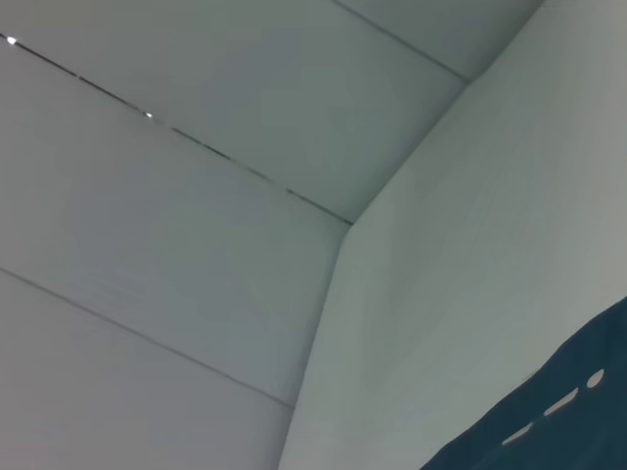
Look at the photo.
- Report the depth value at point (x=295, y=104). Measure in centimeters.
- 117.0 cm
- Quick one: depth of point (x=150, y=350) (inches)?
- 42.0 in
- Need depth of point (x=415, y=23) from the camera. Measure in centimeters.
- 103.4 cm
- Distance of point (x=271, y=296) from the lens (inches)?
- 47.1 in
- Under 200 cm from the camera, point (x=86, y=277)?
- Yes
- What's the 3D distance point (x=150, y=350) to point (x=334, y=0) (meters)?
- 0.555 m
